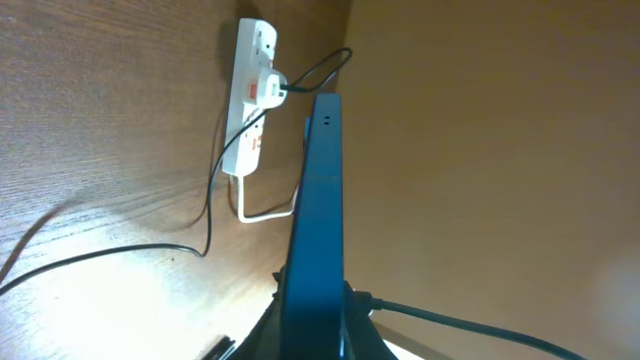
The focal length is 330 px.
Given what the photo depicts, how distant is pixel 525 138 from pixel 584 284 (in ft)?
1.026

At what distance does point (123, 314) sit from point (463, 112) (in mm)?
677

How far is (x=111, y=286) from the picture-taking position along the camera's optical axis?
1.115ft

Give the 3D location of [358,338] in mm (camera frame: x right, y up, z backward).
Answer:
(8, -31, -64)

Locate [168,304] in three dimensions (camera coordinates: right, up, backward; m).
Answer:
(-0.200, -0.165, -0.434)

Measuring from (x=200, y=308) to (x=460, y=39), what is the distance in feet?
2.291

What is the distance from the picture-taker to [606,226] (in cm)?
61.8

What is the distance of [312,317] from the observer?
0.220ft

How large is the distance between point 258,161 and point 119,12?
1.005 ft

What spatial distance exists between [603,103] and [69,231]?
32.29 inches

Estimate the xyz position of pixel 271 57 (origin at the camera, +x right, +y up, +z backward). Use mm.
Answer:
(-67, 169, -456)

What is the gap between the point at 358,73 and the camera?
770mm

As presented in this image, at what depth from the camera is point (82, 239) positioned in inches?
11.66

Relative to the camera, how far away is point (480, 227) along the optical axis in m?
0.705

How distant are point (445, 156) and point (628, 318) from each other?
1.518ft

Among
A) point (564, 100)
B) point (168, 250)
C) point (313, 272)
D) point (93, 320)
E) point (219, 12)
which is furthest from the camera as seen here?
point (564, 100)

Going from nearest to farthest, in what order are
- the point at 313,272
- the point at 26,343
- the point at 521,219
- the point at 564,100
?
the point at 313,272
the point at 26,343
the point at 564,100
the point at 521,219

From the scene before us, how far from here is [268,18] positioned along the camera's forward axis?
18.42 inches

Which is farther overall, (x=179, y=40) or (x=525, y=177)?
(x=525, y=177)

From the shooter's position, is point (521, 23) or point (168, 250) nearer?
point (168, 250)

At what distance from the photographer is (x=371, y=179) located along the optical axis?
793 mm

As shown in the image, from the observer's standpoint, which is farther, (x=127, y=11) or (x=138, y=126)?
(x=138, y=126)

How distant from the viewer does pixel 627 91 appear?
58.0cm
